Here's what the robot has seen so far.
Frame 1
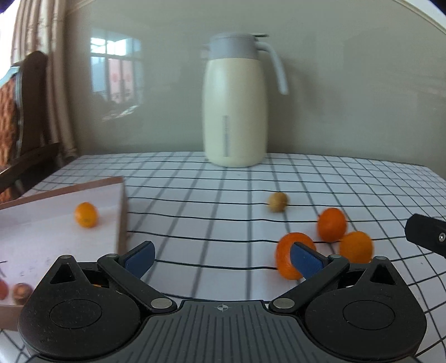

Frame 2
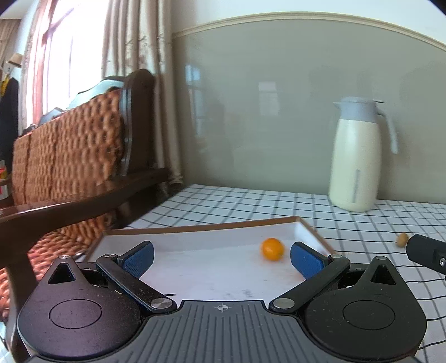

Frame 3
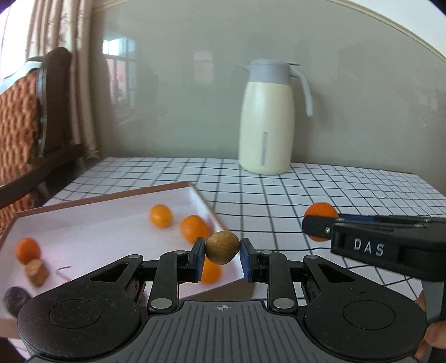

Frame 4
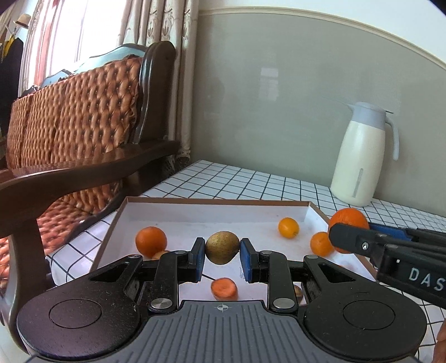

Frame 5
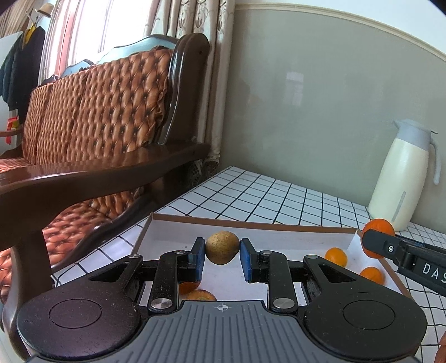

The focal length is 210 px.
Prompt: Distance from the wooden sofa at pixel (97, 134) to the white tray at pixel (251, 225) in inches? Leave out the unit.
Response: 22.8

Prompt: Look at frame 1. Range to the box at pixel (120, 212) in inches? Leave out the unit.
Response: 7.9

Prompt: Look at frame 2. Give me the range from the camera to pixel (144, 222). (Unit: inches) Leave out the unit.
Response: 16.9

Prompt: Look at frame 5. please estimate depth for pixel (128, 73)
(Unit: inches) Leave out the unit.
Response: 20.2

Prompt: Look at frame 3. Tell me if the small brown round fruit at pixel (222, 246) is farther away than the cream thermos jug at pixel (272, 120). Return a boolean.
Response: false

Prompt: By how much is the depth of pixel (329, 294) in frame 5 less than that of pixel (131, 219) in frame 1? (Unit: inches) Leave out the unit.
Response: 7.9

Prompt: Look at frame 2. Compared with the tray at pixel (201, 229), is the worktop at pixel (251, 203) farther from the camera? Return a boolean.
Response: true

